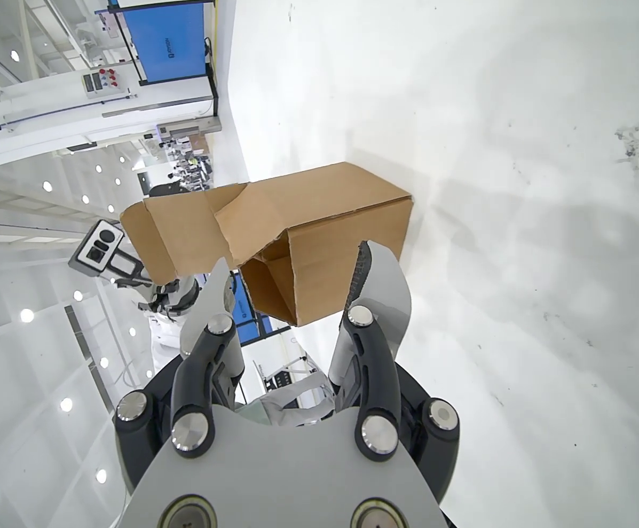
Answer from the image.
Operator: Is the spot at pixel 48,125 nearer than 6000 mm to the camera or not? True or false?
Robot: true
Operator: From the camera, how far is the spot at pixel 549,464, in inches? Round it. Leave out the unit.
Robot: 5
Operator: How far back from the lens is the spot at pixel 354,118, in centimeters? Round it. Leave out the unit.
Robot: 19
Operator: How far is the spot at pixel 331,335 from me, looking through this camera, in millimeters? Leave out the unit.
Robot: 398
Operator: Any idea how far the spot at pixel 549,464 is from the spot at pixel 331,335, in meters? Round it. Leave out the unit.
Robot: 0.29
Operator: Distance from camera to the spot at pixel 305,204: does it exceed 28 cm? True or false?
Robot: false
